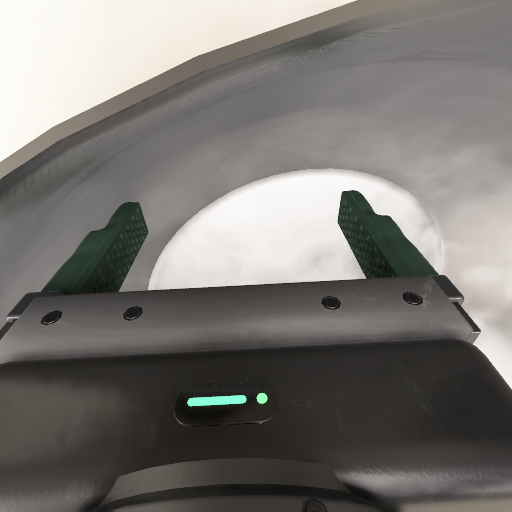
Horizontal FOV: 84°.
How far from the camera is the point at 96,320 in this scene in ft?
0.233

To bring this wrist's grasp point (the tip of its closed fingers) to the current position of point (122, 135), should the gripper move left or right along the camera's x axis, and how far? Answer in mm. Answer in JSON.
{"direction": "left", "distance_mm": 26}

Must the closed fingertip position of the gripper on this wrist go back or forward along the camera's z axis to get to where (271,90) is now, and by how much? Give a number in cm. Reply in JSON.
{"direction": "back", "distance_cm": 3.6}

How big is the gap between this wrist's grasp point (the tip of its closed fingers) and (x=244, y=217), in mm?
99

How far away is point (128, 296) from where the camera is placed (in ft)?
0.254

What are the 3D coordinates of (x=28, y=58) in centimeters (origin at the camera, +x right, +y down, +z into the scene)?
(-16.6, -14.4, 20.8)

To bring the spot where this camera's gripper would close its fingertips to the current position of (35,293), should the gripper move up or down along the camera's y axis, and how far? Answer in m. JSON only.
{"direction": "down", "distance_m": 0.037}

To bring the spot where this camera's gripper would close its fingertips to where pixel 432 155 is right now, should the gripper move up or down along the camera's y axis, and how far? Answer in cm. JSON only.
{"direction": "up", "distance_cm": 5.2}

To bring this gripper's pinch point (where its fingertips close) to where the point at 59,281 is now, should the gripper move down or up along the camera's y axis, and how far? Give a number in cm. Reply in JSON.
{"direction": "down", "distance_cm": 3.4}

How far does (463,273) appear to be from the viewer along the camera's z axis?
1.059ft

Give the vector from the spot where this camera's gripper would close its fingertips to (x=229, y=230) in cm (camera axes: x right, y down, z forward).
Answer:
(-1.7, 0.1, 10.4)

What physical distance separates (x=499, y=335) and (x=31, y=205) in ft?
1.473

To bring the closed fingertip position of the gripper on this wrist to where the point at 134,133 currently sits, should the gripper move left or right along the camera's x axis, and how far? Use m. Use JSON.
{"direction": "left", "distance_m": 0.028}

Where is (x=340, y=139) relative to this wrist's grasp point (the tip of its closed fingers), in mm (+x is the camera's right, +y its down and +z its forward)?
(68, -58, 40)

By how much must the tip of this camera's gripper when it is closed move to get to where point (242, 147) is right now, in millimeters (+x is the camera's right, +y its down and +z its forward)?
(-1, -47, 27)

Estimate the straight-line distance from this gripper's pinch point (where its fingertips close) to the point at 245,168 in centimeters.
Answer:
6.7

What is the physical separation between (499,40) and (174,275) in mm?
270

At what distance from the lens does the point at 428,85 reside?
0.466 ft

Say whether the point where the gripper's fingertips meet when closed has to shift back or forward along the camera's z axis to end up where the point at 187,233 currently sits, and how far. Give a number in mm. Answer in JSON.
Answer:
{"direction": "forward", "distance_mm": 100}

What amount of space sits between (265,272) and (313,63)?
0.232m
